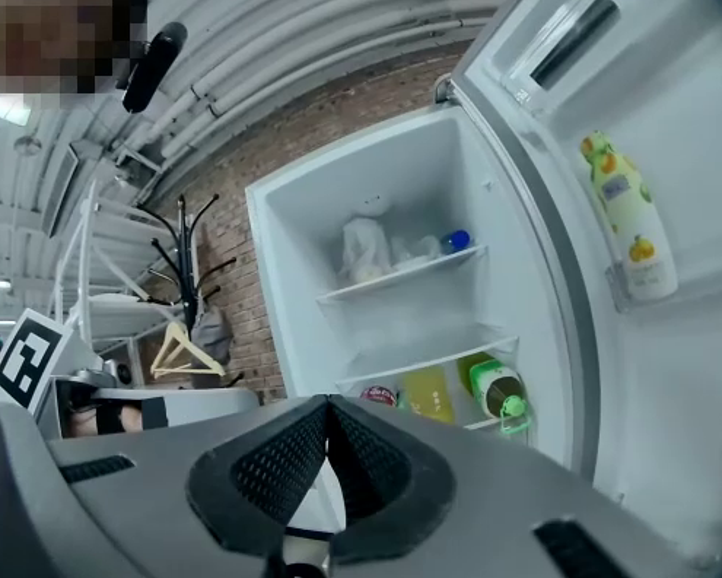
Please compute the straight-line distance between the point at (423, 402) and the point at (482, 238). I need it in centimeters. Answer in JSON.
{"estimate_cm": 39.2}
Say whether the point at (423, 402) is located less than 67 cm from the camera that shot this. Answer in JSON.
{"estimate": true}
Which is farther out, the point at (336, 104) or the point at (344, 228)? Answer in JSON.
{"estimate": "point at (336, 104)"}
